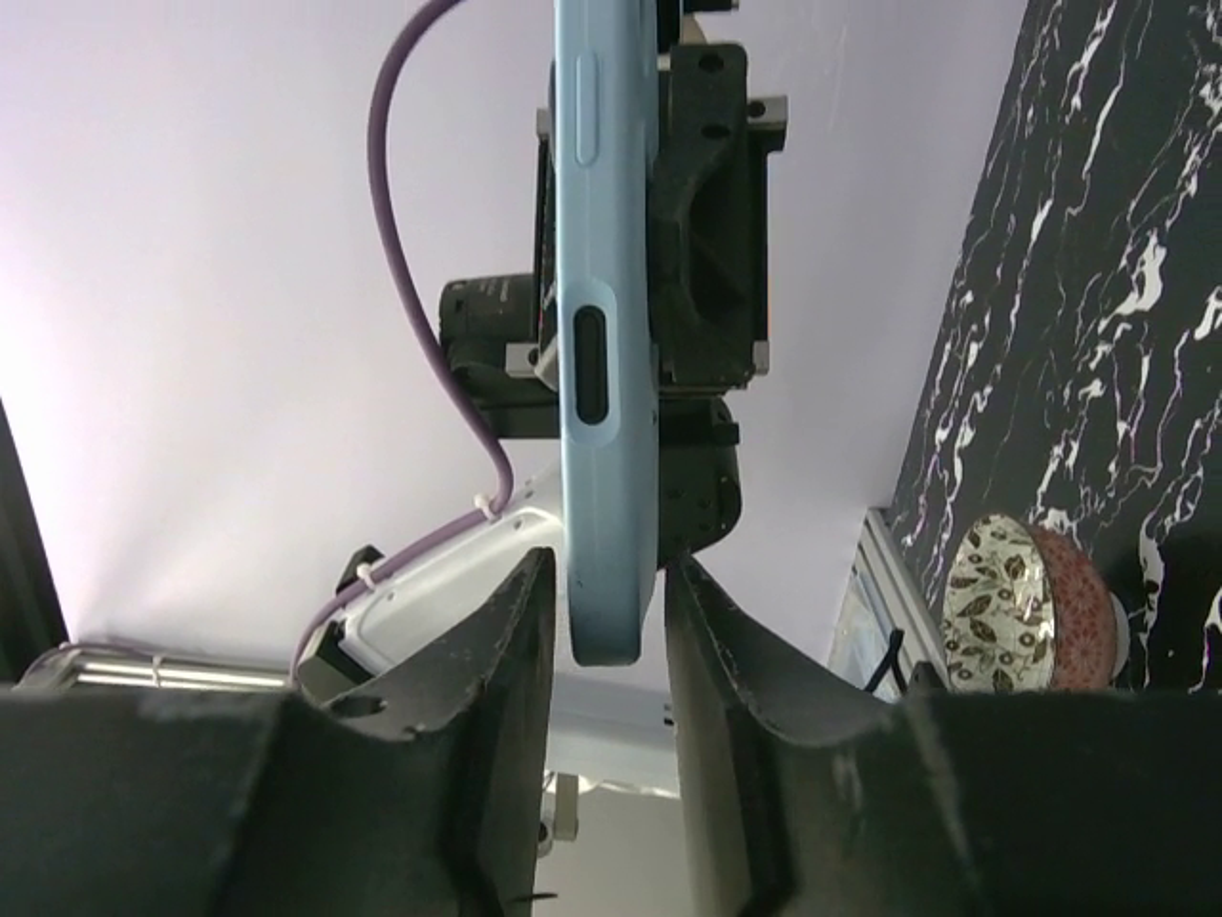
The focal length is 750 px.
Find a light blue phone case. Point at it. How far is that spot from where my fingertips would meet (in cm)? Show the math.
Where the fingertips would meet: pixel (609, 564), depth ≈ 14.9 cm
Light blue phone case: pixel (604, 113), depth ≈ 11.2 cm
Forward = object depth - fingertip depth = 11.2 - 14.9 = -3.7 cm
Right of the fingertips ≈ 0.0 cm
Down from the fingertips ≈ -7.2 cm
Distance = sqrt(forward^2 + right^2 + down^2) = sqrt((-3.7)^2 + 0.0^2 + (-7.2)^2) = 8.1 cm
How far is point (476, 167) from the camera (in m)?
0.634
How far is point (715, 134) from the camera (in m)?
0.202
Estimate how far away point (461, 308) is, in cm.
30.7
